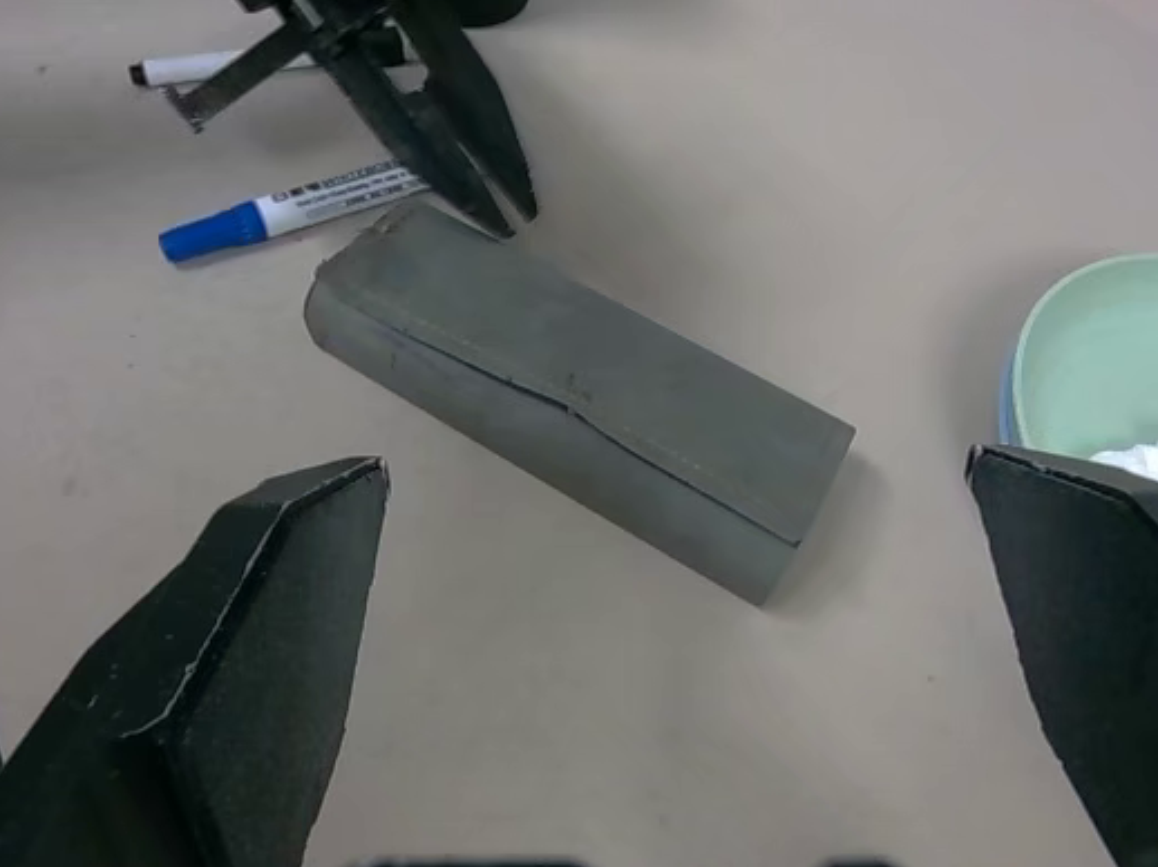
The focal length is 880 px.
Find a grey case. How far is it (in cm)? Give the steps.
Pixel: (660, 434)
Edge pixels: (331, 261), (811, 520)
Apparent span = √((811 − 331)² + (520 − 261)²) = 545 px
Physical span ≈ 14.5 cm
Distance = focal length × physical span / apparent span = 880 × 14.5 / 545 = 23.4 cm
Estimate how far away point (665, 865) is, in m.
0.182
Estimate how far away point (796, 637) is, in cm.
21.1
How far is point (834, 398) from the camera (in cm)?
25.6
